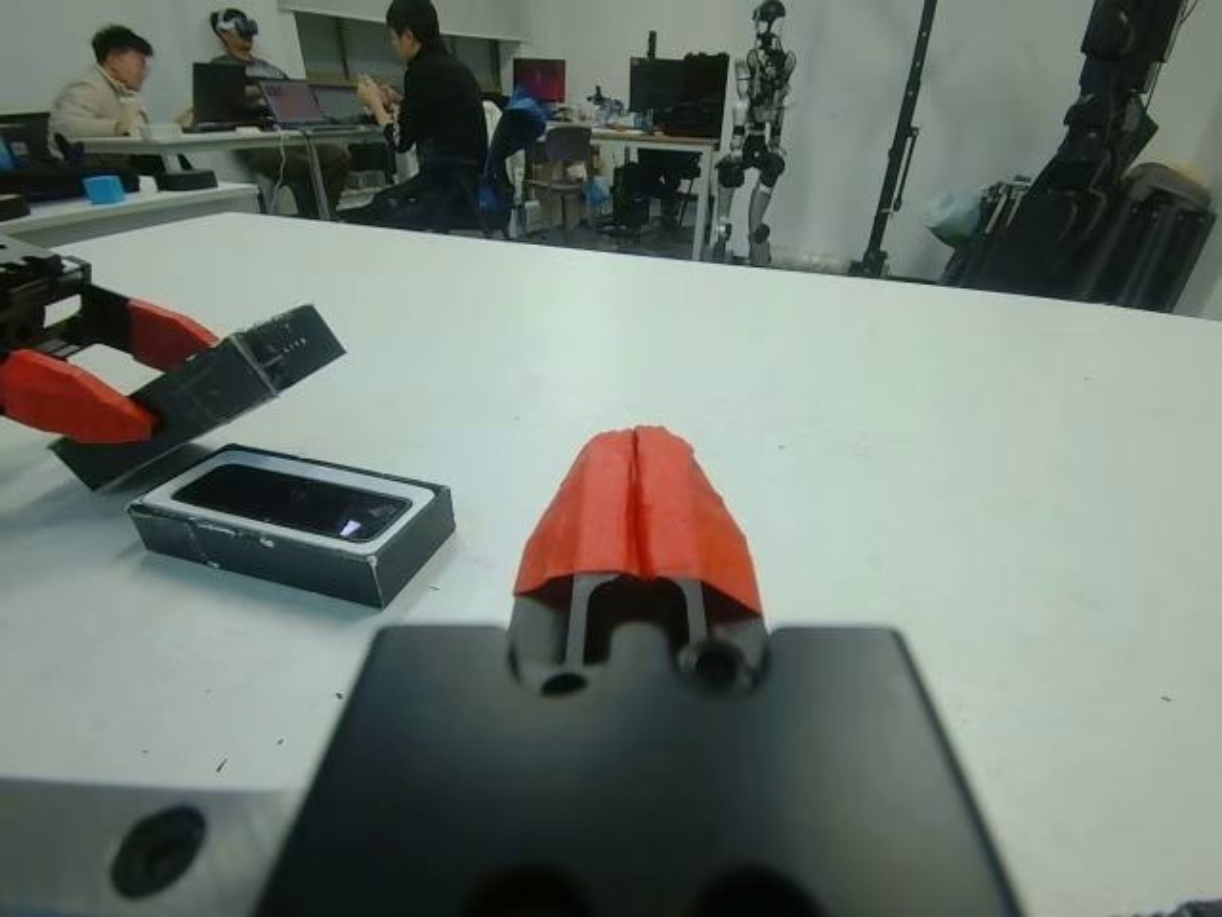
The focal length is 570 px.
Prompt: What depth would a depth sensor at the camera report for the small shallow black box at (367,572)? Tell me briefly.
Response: 18.7 cm or so.

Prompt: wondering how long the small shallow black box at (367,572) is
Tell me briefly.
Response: Somewhere around 10.5 cm.

